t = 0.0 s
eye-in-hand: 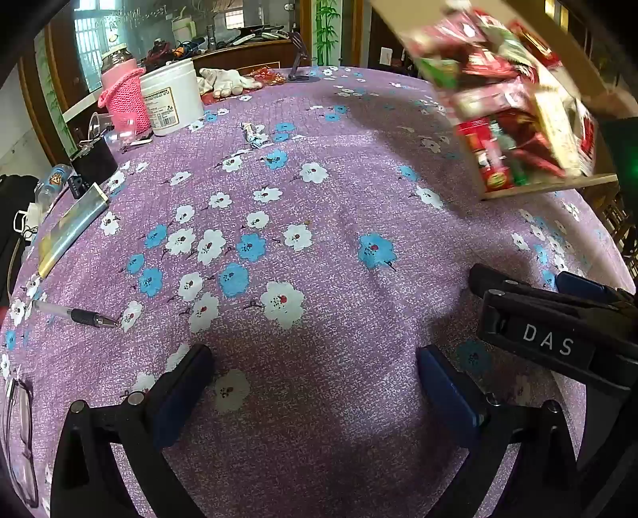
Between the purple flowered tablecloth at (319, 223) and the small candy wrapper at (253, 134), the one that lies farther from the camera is the small candy wrapper.
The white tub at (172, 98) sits 223mm from the camera.
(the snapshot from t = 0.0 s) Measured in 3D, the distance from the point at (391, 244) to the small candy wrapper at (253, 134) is 196mm.
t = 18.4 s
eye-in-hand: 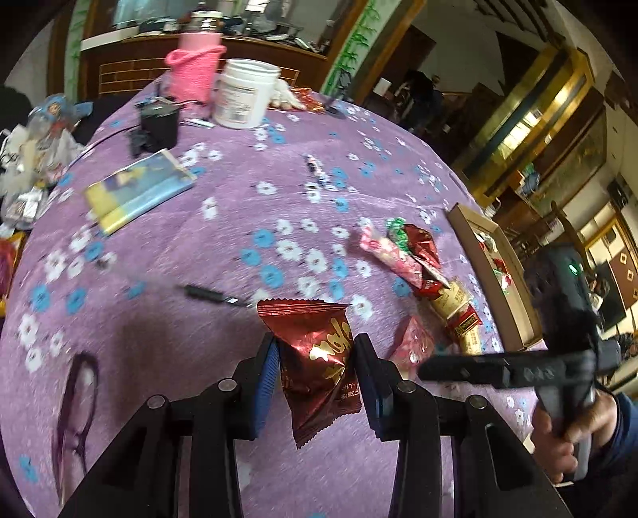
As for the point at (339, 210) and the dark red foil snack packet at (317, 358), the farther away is the point at (339, 210).
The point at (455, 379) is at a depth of 149mm.
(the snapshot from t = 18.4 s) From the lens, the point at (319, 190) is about 293mm away.
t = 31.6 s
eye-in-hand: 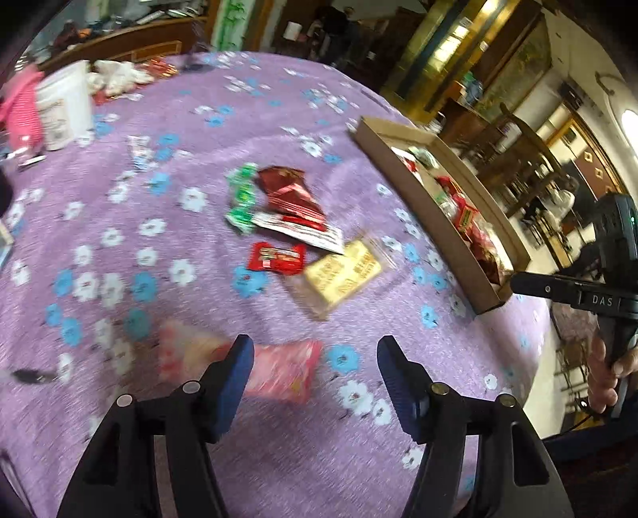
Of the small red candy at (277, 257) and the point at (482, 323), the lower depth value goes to the small red candy at (277, 257).
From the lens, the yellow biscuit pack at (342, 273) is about 185mm away.
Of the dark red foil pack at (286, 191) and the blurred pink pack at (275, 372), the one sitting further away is the dark red foil pack.
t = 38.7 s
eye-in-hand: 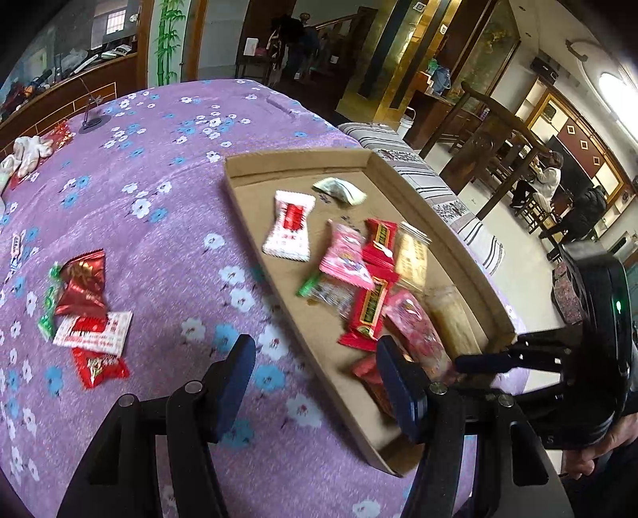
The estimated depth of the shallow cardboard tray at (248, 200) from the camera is 240mm.
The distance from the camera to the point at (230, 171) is 231mm.
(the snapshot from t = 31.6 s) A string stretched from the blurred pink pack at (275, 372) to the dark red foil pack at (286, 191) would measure 134mm.
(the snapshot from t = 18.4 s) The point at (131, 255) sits 161mm from the camera.
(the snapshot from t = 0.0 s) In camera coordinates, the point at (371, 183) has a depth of 181mm.
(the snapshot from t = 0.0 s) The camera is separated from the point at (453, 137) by 258mm.
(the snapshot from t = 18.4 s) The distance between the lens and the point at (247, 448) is 129mm.
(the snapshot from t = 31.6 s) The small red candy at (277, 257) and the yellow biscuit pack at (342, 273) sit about 50mm from each other.
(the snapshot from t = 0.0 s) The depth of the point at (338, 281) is 134mm.
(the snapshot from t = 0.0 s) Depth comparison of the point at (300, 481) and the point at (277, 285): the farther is the point at (277, 285).
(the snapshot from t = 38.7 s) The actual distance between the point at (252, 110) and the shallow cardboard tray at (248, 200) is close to 280mm.
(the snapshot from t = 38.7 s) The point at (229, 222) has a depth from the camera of 224mm.
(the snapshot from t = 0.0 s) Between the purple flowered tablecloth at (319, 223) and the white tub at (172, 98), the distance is 290mm.
